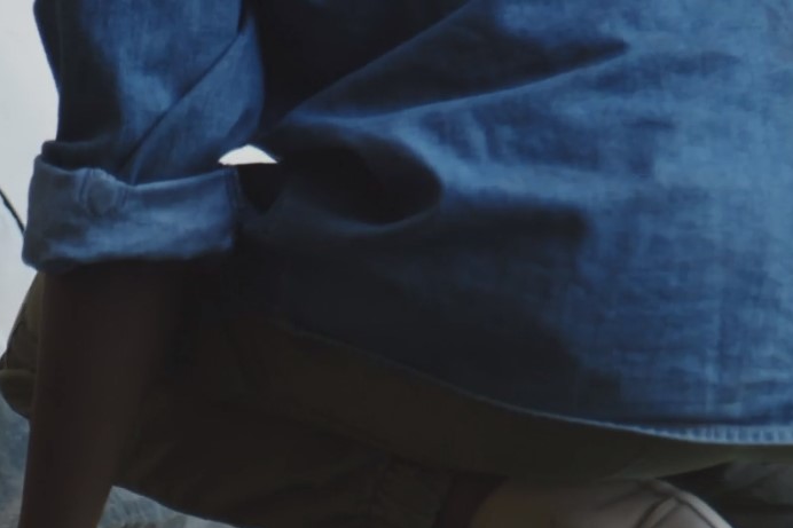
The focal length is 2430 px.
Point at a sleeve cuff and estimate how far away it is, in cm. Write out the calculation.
Position in the image: (126, 217)
Edges: (29, 221), (237, 211)
Span in the image = √((237 − 29)² + (221 − 211)²) = 208 px
Physical span ≈ 13.3 cm
Distance from the camera = focal length × physical span ÷ span in the image = 2430 × 13.3 ÷ 208 = 155.4 cm
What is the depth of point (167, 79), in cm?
154.8
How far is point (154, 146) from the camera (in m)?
1.546
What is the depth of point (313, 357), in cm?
163.9
